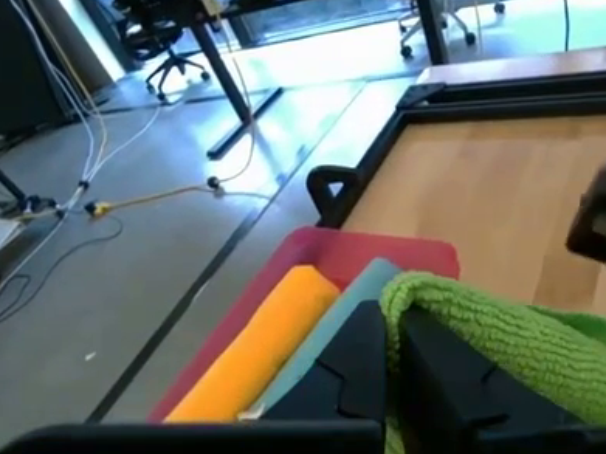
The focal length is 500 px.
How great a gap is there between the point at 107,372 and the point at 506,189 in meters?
1.782

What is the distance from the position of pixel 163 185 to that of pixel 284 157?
2.578 feet

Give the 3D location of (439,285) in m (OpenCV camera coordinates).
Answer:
(0.028, 0.012, 0.100)

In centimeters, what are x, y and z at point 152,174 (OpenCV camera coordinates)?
(-91.5, -32.2, 319.2)

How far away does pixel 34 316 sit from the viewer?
8.022ft

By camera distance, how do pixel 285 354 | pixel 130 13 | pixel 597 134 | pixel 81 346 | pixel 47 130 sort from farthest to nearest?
pixel 47 130 → pixel 130 13 → pixel 81 346 → pixel 597 134 → pixel 285 354

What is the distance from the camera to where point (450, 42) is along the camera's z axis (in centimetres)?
282.3

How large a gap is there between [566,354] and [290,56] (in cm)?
396.2

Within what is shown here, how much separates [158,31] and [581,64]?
7.605ft

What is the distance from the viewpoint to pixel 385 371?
0.074m

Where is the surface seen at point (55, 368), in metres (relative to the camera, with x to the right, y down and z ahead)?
(-0.993, 0.570, 2.090)

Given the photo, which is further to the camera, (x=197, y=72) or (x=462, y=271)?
(x=197, y=72)

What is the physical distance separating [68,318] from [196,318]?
71.9 centimetres

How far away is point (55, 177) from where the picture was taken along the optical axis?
377.2 cm

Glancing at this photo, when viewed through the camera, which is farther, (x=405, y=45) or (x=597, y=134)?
(x=405, y=45)

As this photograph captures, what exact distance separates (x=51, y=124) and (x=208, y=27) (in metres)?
2.542

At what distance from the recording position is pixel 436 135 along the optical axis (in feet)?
2.286

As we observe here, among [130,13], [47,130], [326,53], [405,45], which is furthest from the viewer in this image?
[47,130]

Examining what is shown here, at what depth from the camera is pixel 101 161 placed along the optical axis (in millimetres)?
3684

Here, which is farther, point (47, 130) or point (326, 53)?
point (47, 130)

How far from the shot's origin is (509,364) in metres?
0.098

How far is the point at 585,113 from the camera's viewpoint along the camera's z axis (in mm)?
594

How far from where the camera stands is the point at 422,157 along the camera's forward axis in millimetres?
671
